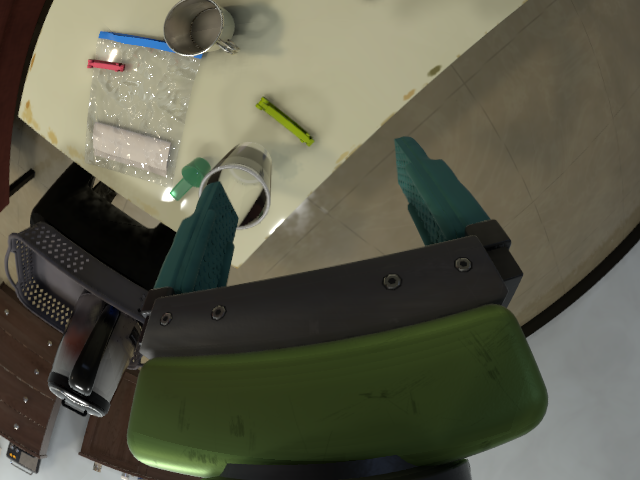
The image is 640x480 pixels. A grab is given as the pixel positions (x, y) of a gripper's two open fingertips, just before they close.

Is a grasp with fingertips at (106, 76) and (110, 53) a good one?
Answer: Yes

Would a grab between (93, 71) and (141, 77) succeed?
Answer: No

